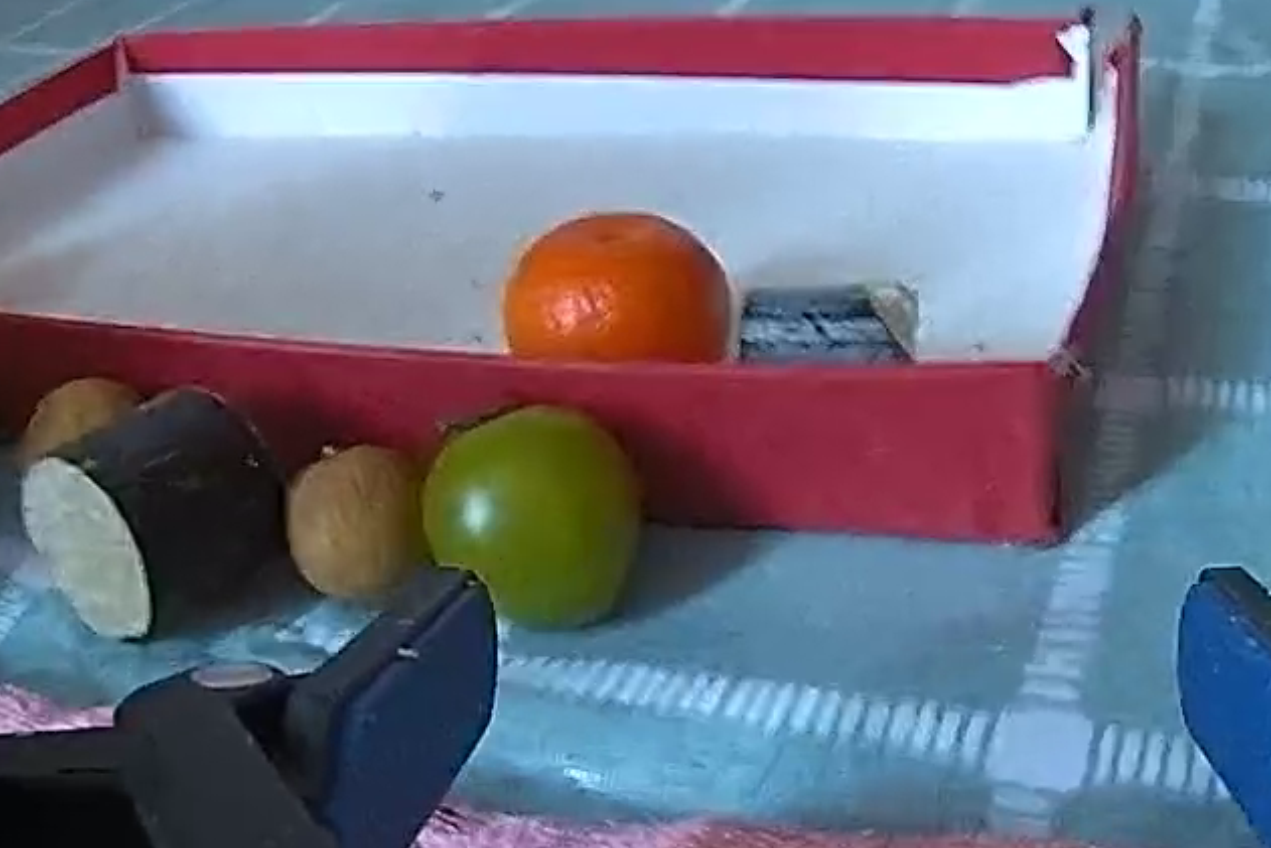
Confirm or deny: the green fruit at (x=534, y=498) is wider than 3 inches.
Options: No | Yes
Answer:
No
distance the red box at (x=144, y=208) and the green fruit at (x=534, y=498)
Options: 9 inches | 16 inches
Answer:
9 inches
